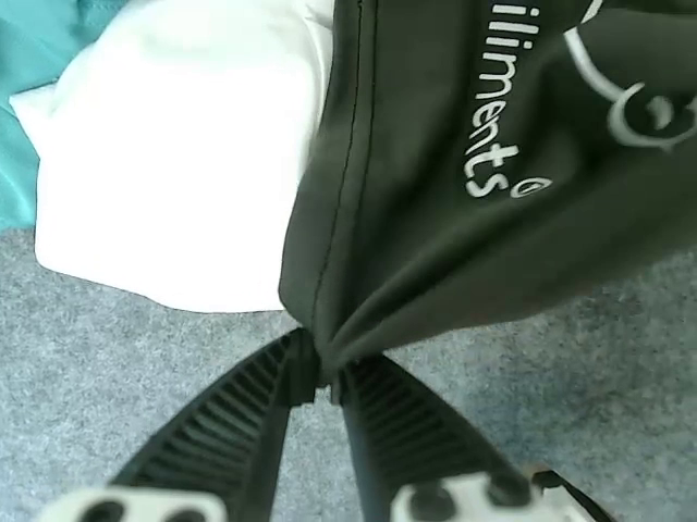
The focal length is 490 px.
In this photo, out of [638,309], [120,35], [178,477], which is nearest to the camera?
[178,477]

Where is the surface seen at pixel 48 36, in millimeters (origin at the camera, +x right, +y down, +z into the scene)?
(-97, -73, 165)

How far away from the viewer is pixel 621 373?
23.3 cm

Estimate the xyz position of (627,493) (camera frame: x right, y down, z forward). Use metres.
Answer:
(0.145, 0.119, 0.249)

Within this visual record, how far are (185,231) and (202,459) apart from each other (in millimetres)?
89

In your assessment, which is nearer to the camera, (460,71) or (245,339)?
(460,71)

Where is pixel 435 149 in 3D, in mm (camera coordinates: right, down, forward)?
(30, -34, 157)

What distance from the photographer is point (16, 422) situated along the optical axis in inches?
9.81

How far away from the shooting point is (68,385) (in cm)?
24.1

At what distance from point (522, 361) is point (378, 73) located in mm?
151

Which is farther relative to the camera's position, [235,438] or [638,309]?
[638,309]

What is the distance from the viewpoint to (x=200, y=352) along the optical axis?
23.3 centimetres

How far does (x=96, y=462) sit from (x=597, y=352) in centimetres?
25.2

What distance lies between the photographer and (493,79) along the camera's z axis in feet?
0.522

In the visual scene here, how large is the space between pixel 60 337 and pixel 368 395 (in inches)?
7.23

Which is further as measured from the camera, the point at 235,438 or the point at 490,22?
the point at 490,22

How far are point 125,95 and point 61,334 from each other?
0.440 feet

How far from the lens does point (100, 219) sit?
0.536 ft

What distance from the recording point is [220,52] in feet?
0.495

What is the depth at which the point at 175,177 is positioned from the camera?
0.156 m

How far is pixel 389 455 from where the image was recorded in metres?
0.090

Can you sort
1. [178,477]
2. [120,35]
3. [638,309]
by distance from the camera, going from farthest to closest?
[638,309] → [120,35] → [178,477]
